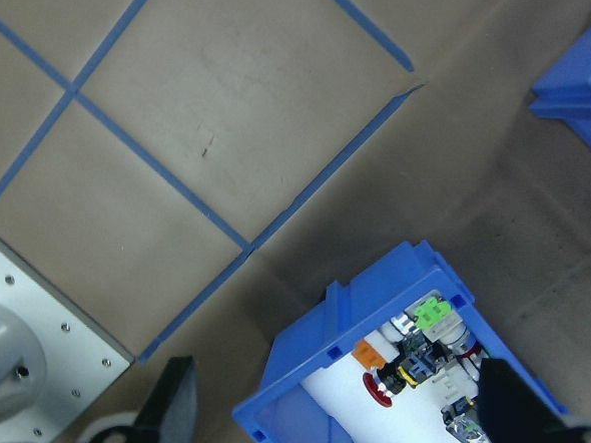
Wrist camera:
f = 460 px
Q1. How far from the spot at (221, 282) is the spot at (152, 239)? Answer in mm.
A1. 75

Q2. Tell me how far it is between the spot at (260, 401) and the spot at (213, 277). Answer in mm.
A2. 144

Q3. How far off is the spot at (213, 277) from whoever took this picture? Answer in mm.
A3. 435

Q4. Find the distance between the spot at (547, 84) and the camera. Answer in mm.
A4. 347

